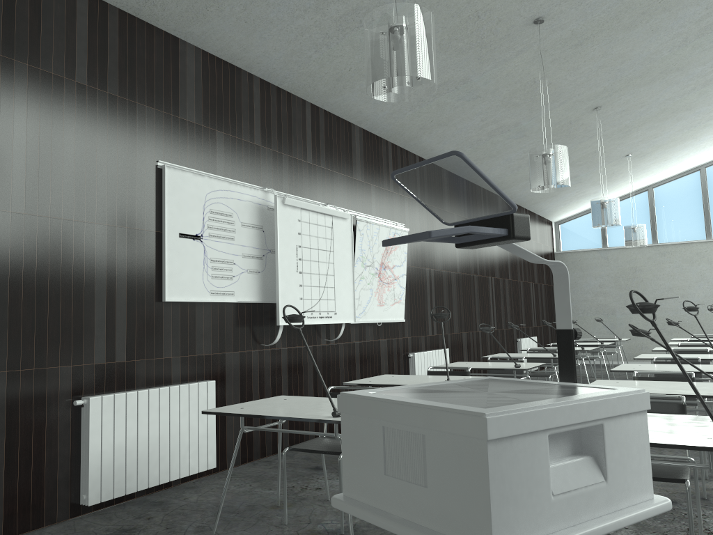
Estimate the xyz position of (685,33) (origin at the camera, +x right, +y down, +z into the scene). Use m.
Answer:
(3.70, -2.63, 6.94)

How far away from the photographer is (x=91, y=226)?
3848 mm

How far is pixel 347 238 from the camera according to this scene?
6.02 meters

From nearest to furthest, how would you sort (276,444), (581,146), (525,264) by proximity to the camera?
(276,444), (581,146), (525,264)

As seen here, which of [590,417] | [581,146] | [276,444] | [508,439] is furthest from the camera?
[581,146]

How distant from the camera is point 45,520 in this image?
11.4ft

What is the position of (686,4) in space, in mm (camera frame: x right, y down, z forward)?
(3376, -2691, 6323)

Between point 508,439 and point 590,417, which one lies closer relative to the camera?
point 508,439

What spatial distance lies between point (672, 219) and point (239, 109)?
11.1 m

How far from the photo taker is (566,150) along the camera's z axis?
552cm

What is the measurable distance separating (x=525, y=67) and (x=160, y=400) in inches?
199

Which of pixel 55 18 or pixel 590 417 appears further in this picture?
pixel 55 18

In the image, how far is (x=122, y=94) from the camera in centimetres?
416

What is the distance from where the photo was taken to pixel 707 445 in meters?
2.10

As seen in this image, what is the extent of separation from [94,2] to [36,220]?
5.15ft

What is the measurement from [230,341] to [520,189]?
7.55 m

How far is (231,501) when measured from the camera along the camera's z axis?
12.8 ft

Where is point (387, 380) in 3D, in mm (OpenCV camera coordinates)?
(232, 846, 4616)

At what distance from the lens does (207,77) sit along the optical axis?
16.1ft

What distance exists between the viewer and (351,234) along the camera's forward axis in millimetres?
6085

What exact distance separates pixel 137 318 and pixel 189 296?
17.9 inches

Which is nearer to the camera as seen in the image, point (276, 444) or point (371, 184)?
point (276, 444)

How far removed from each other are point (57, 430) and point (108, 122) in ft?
6.40
